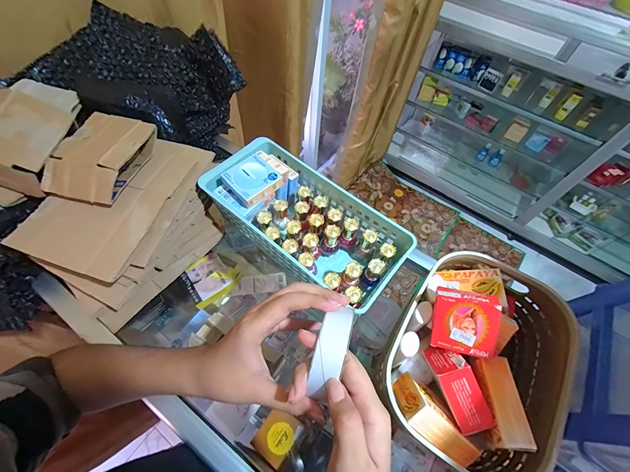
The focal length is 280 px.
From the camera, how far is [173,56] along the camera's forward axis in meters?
0.495

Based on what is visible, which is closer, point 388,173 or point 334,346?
point 334,346

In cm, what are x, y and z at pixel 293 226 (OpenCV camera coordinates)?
(-3.1, -1.4, 39.9)

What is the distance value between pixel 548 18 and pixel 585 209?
2.908ft

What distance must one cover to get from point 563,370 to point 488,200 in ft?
5.390

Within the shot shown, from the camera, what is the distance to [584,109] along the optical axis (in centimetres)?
118.1

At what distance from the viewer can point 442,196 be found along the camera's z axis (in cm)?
178.0

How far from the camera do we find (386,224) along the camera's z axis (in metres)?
0.393

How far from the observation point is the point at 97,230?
35.6 cm

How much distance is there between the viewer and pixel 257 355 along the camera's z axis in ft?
0.778

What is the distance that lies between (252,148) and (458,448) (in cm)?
44.8

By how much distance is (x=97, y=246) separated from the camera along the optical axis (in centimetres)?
34.8

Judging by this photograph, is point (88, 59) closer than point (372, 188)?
Yes

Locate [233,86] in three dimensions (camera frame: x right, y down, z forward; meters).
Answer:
(-0.167, -0.306, 0.572)

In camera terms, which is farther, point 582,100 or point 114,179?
point 582,100

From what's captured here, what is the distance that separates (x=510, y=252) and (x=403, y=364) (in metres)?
1.656

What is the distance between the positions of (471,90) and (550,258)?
40.20 inches

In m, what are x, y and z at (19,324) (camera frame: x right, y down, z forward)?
(-0.468, 0.141, 0.440)

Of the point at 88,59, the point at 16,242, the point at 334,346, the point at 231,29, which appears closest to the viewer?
the point at 334,346

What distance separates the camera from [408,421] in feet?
0.827

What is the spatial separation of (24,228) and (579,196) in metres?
1.951

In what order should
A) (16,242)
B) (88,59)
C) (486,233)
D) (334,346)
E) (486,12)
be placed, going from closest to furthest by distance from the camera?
(334,346)
(16,242)
(88,59)
(486,12)
(486,233)

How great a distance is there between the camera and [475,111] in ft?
4.596
